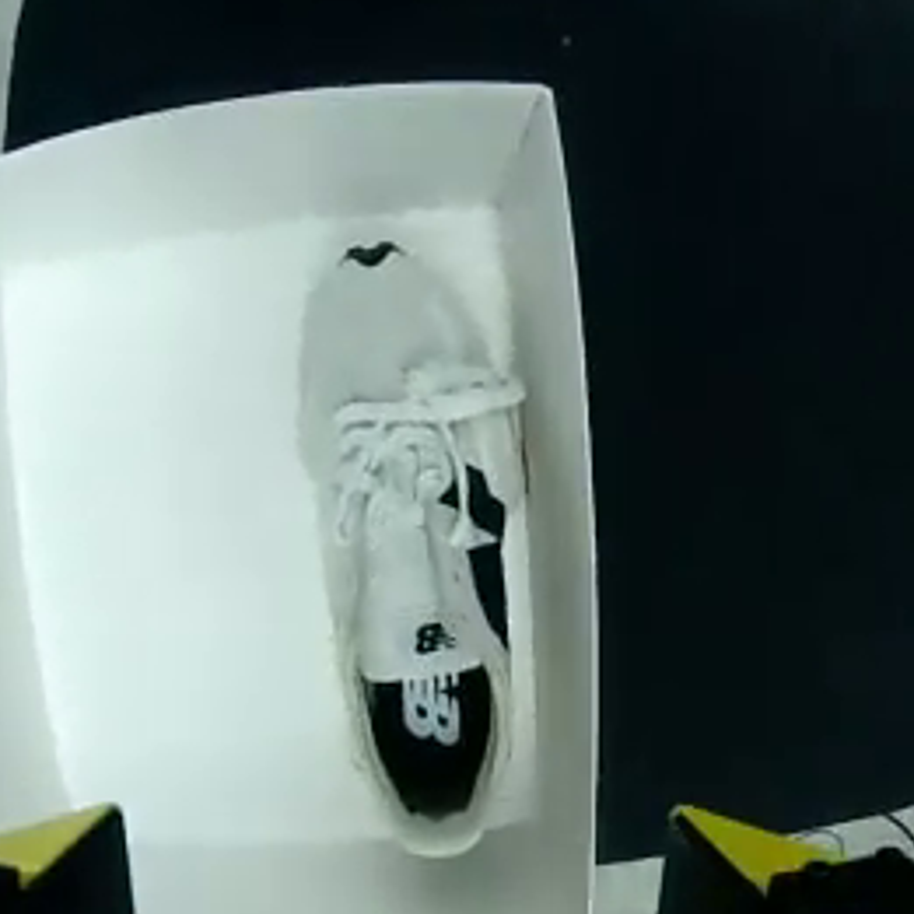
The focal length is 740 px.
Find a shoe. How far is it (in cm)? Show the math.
Location: (414, 464)
Opposite edges: (327, 549), (502, 549)
Apparent span = 502 − 327 = 175 px
True span ≈ 8.3 cm
Distance from the camera = focal length × true span ÷ apparent span = 740 × 8.3 ÷ 175 = 35.1 cm
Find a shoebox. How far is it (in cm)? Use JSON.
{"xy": [96, 534], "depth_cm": 40.3}
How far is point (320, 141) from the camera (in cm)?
28.3
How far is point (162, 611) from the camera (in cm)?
40.9
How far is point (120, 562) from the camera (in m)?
0.41
